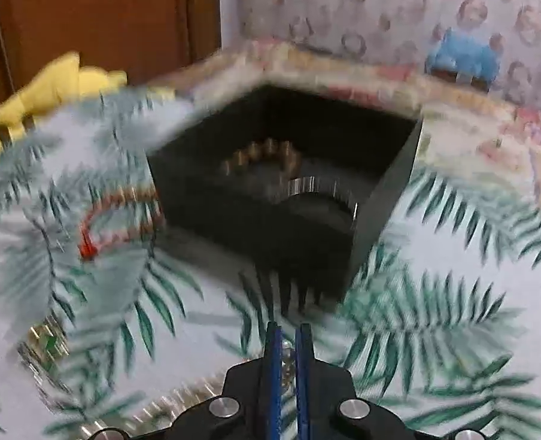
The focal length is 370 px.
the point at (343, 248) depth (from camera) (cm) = 16.0
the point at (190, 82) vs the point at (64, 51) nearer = point at (64, 51)
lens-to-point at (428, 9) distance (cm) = 158.4
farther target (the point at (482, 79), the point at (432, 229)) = point at (482, 79)
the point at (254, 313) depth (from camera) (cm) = 18.7
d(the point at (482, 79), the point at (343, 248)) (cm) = 185.7
